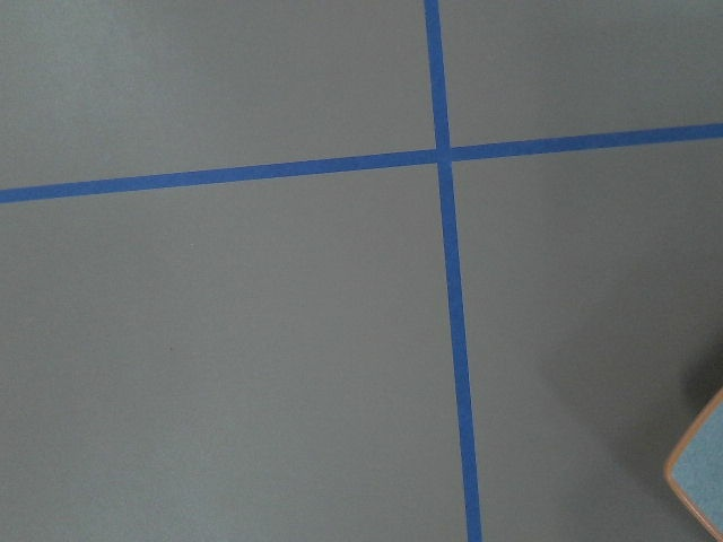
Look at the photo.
[INFO] pixel (196,193) depth (from camera): 38 centimeters.
[INFO] depth reading for pixel (35,227): 39 centimeters.
[INFO] distance camera to pixel (398,369): 37 centimeters.
[INFO] viewer distance to pixel (244,506): 38 centimeters.
[INFO] lens-to-pixel (690,333) distance: 36 centimeters.
[INFO] pixel (350,381) depth estimate: 37 centimeters.
[INFO] real distance pixel (350,381) to pixel (35,227): 26 centimeters.
